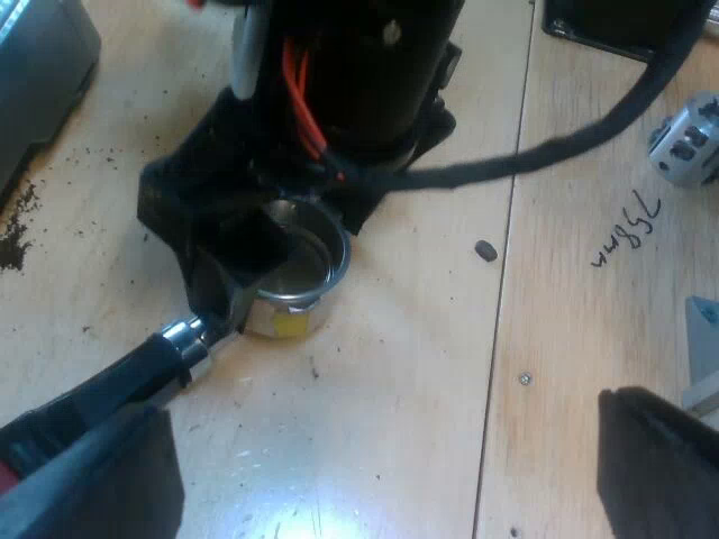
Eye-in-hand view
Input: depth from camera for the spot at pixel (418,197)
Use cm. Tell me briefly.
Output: 37.1 cm from the camera.
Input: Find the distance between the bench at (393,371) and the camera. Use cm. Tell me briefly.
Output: Estimated at 31.8 cm.
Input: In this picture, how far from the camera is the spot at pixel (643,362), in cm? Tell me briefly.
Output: The spot at pixel (643,362) sits about 34.3 cm away.
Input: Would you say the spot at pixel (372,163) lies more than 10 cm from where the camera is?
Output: Yes
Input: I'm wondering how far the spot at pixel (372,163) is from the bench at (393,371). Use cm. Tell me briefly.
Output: 12.7 cm
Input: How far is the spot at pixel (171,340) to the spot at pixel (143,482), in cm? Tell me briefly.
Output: Straight line: 18.2 cm.
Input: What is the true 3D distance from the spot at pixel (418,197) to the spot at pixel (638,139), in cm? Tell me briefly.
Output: Roughly 15.3 cm.
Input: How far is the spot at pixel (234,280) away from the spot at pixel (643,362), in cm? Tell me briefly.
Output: 21.8 cm
